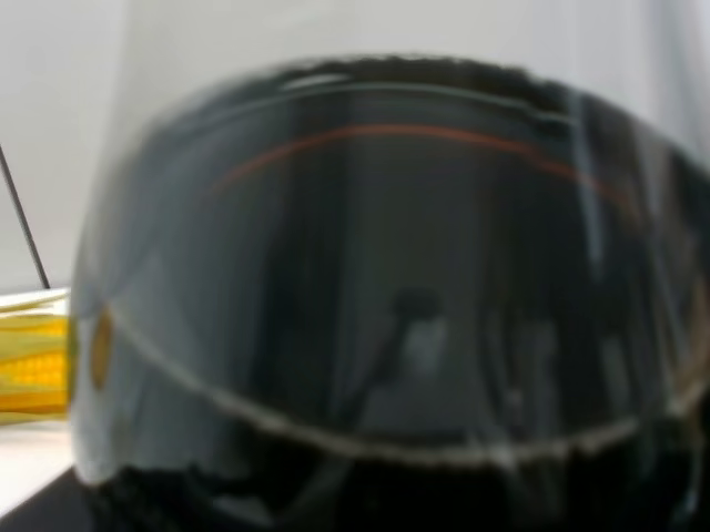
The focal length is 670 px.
The distance between the camera and point <34, 441> comes out to 11.4 inches.
Looking at point <26, 243> and point <49, 83>, the camera sits closer to point <49, 83>.
From the viewpoint of this photo, point <70, 113> is 12.0 inches away.
Point <33, 110> appears at a camera distance of 11.7 inches.
Point <34, 472> has a depth from the camera of 11.0 inches.
The segment joining point <26, 419> and point <49, 83> has a length of 5.7 inches.
